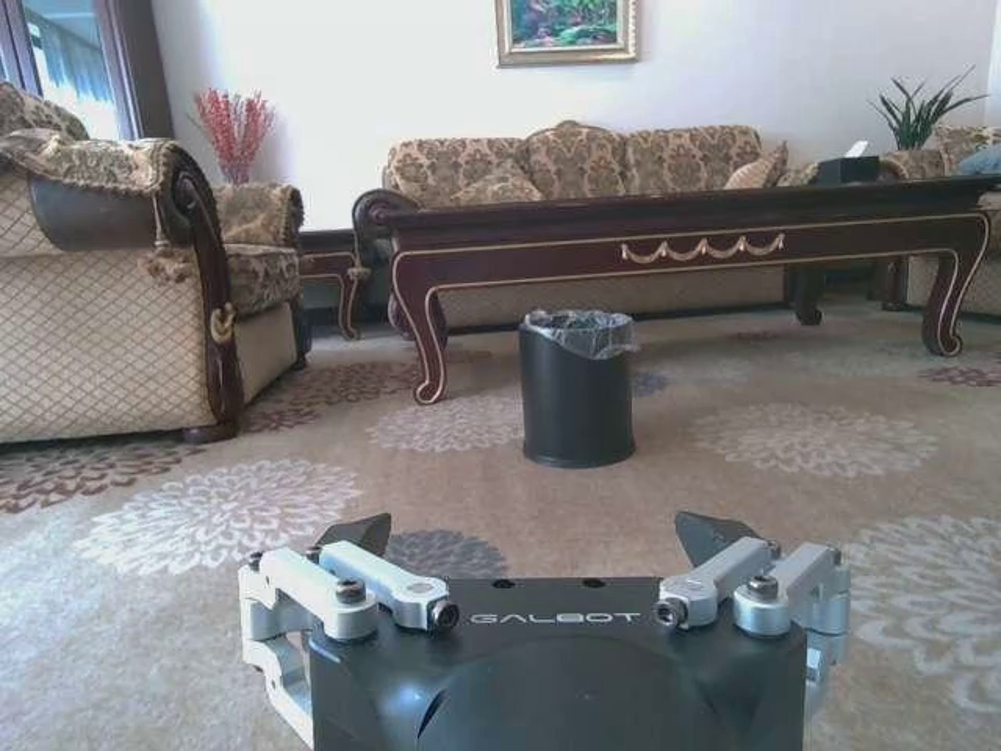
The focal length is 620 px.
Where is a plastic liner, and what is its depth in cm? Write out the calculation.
Pixel: (596, 335)
Edges: (541, 334), (634, 334)
Span in the image = 634 - 541 = 93 px
True span ~ 16.3 cm
Distance = focal length * true span / span in the image = 620 * 16.3 / 93 = 108.7 cm
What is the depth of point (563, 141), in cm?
330.7
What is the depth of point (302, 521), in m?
1.005
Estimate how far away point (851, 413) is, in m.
1.359
